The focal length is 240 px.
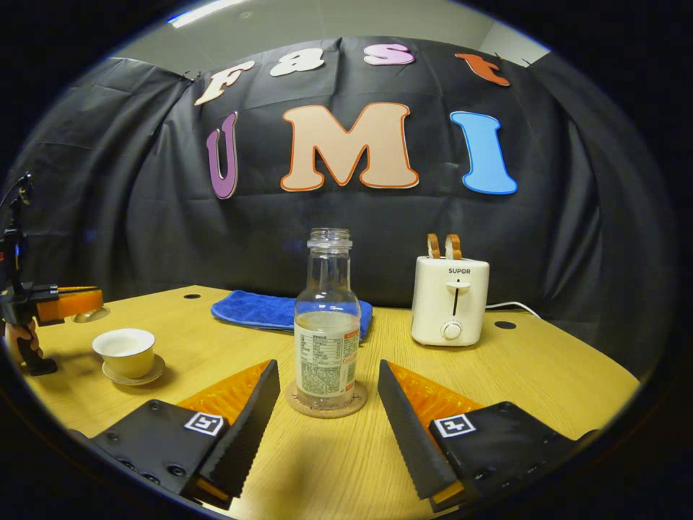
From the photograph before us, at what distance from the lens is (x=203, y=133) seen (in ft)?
1.885

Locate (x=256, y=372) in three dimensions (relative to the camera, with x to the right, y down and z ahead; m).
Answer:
(-0.053, 0.076, 0.114)

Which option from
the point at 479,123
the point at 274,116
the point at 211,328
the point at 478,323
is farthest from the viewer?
the point at 274,116

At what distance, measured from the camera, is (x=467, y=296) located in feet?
0.927

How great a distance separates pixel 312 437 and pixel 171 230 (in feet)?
2.554

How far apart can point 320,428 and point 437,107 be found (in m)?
0.714

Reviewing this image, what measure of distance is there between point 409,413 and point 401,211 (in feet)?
1.493

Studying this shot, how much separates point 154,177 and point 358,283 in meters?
0.742

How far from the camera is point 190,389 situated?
160 mm

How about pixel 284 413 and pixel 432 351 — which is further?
pixel 432 351

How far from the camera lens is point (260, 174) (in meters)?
0.542

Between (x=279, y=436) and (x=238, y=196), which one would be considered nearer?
(x=279, y=436)

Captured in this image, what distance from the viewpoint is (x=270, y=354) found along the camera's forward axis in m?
0.274

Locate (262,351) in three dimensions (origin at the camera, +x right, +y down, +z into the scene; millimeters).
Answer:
(-115, 143, 280)

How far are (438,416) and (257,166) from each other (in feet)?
2.149

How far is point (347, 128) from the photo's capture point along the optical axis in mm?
476

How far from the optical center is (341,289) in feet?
0.544

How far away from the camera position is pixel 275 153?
522 millimetres

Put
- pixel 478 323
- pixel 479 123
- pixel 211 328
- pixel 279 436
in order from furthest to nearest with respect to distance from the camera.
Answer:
pixel 479 123 → pixel 211 328 → pixel 478 323 → pixel 279 436

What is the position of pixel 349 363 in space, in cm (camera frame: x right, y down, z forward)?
(0.3, 9.0, 16.1)

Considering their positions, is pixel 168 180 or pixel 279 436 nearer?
pixel 279 436

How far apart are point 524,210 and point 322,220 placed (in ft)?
1.606

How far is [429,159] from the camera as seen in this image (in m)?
0.451
